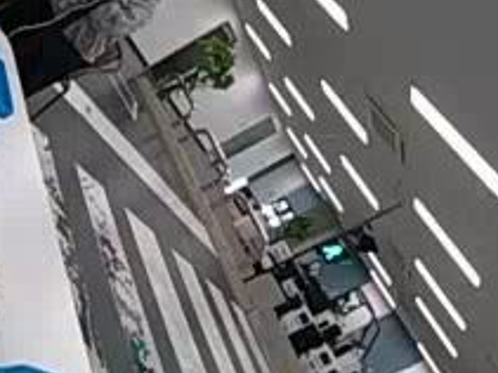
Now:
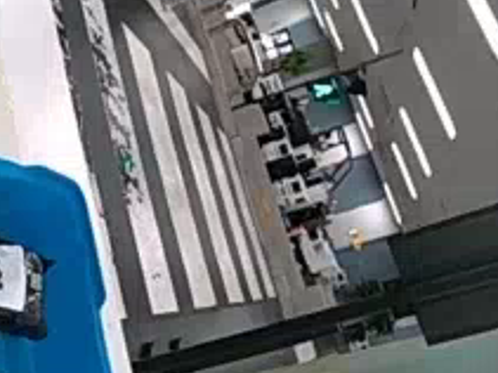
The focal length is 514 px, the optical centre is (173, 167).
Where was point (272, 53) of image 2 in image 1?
[275, 221]
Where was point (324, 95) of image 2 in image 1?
[335, 256]
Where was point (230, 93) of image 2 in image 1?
[239, 265]
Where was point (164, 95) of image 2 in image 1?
[172, 274]
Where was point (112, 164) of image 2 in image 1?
[124, 354]
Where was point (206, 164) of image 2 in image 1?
[225, 343]
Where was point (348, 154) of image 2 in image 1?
[372, 315]
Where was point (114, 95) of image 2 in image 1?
[121, 279]
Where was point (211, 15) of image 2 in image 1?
[210, 191]
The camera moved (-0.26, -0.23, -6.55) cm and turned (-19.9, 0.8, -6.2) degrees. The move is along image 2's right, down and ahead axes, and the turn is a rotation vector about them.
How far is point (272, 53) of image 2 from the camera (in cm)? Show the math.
Match in image 1: (275, 221)
Lens distortion: small
Without the rotation = (275, 221) rotated by (19.9, -0.8, 6.2) degrees = (273, 51)
Shift in y = 51 - 53 = -2 px, too small to triangulate
Depth by eye: about 825.7 cm
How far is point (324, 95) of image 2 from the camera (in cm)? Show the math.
Match in image 1: (335, 256)
Lens distortion: small
Without the rotation = (335, 256) rotated by (19.9, -0.8, 6.2) degrees = (326, 93)
Shift in x = 326 - 324 = 2 px, too small to triangulate
Depth by eye: about 708.5 cm
